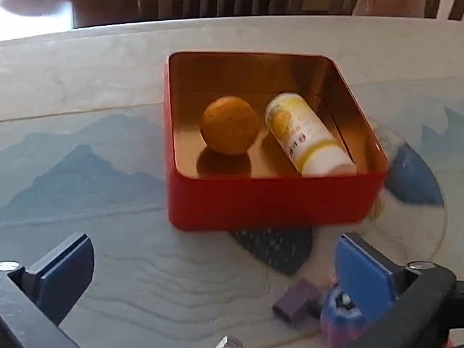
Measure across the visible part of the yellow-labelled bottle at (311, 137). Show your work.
Physical size ≈ 4.3 cm
Opposite edges: (288, 156), (325, 127)
Size in pixels = √((325 - 288)² + (156 - 127)²) = 47 px
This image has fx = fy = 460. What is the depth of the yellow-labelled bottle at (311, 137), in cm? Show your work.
Depth = focal length · physical size / size in pixels = 460 · 4.3 / 47 = 42.1 cm
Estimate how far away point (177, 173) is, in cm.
34.1
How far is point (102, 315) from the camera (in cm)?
30.9
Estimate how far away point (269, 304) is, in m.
0.330
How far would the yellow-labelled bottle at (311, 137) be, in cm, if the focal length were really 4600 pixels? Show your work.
Depth = focal length · physical size / size in pixels = 4600 · 4.3 / 47 = 420.9 cm
